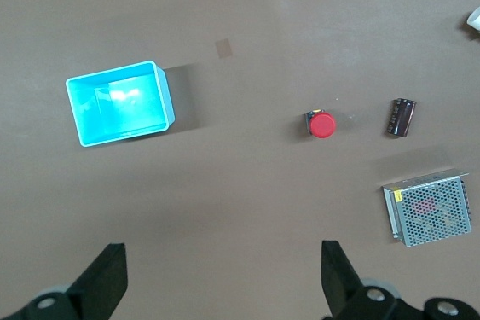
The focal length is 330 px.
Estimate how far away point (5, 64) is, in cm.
57.8
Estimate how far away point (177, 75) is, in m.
0.570
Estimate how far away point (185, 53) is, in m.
0.566
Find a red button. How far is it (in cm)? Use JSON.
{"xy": [322, 125], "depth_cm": 49.2}
